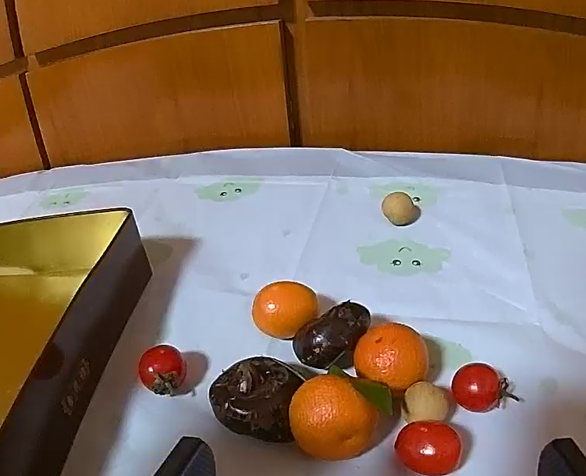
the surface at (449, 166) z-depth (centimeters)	47
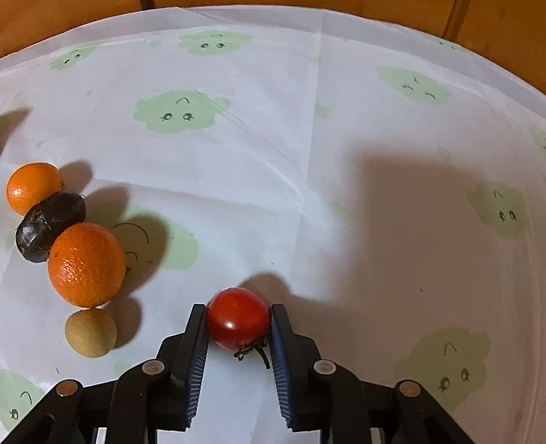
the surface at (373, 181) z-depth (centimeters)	16
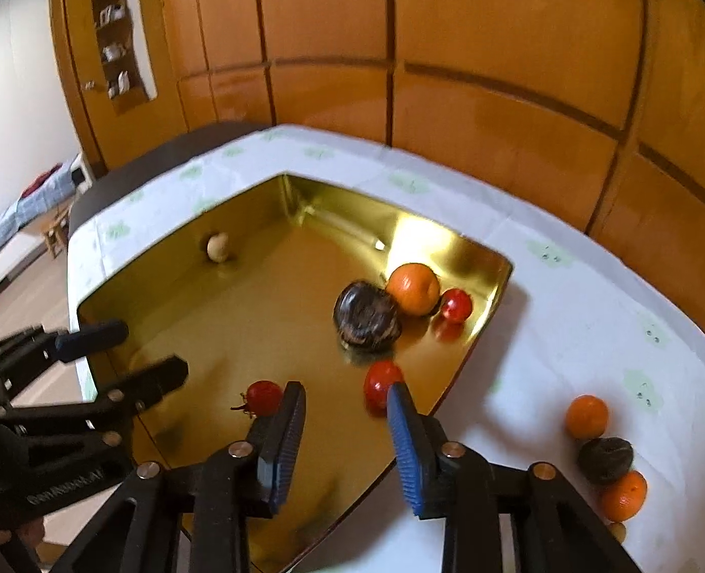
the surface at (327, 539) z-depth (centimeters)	14
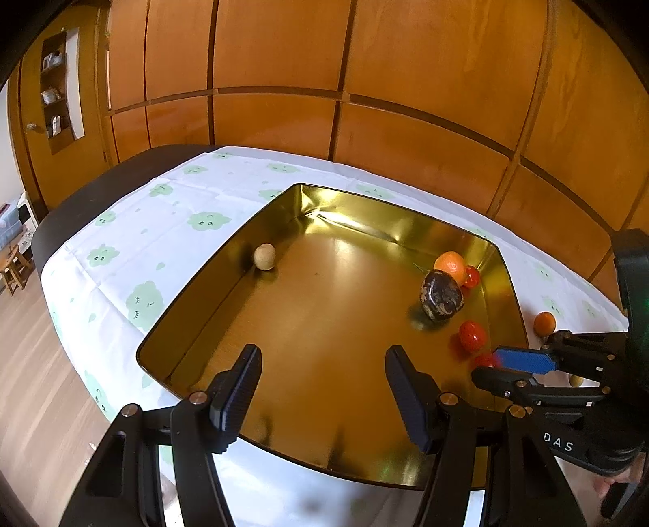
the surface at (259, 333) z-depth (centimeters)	21
